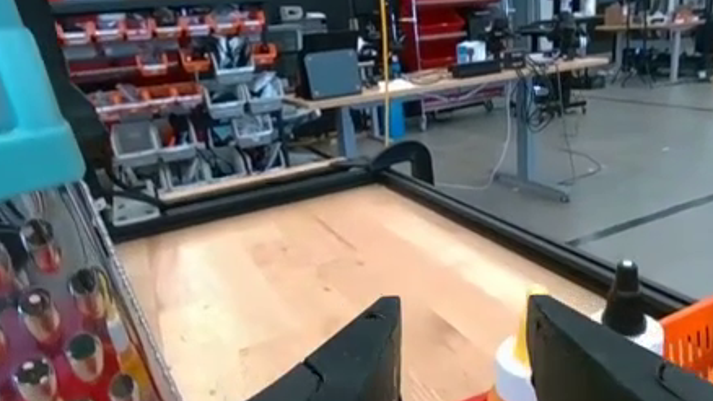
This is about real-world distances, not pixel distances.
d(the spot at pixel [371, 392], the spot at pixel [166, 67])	2.26 meters.
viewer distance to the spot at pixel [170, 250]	0.59 meters.
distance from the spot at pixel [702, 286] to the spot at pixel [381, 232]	1.88 meters.
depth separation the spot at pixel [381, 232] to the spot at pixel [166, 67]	1.58 meters.
